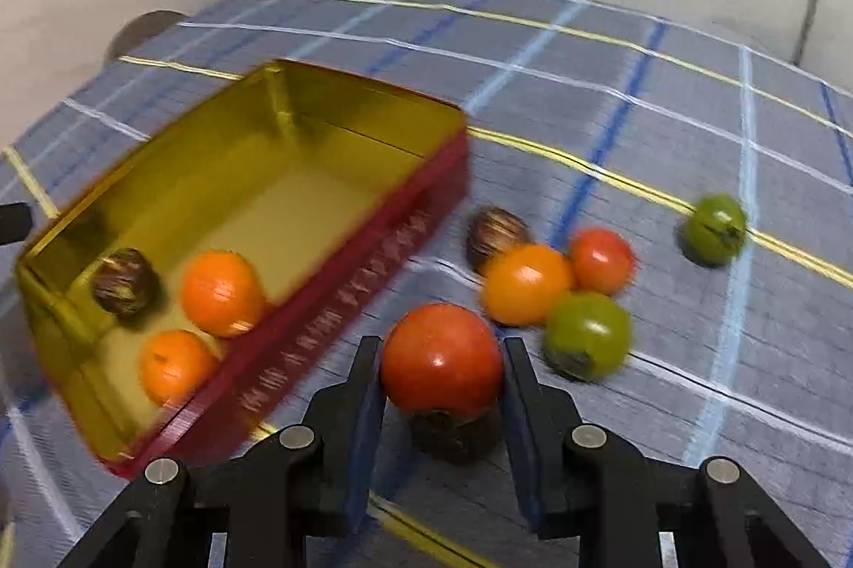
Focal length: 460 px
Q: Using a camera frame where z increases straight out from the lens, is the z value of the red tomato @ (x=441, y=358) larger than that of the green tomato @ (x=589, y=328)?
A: No
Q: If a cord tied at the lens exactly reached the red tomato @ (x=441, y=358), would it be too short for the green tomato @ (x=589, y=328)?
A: Yes
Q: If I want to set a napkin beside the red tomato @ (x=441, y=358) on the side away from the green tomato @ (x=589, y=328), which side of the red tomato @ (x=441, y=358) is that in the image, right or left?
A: Left
